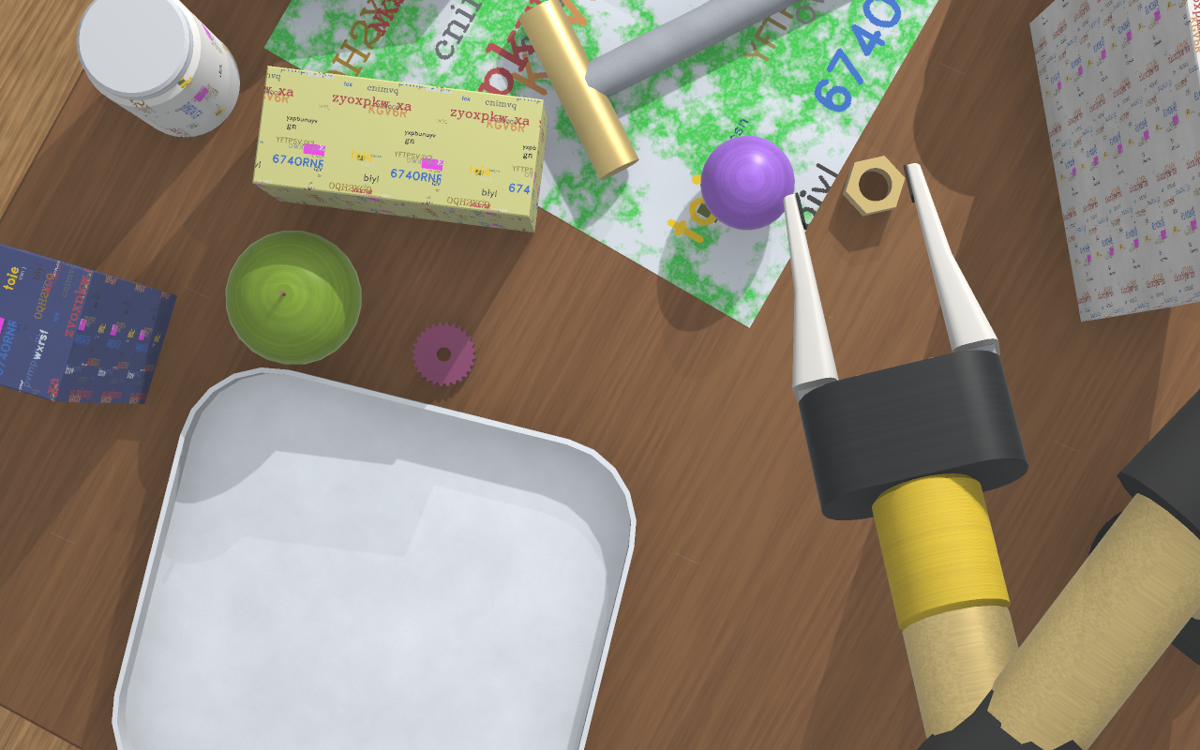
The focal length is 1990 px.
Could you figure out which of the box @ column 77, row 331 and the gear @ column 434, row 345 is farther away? The gear.
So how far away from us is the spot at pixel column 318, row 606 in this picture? 1.22 metres.
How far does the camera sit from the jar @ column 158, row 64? 1.08 metres.
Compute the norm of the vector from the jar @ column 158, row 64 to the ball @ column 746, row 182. 0.34 metres.
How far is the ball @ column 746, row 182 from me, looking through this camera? 1.17 metres.
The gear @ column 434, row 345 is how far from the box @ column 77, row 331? 0.26 metres.
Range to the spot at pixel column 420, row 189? 1.13 metres.
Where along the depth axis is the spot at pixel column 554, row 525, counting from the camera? 1.22 metres.
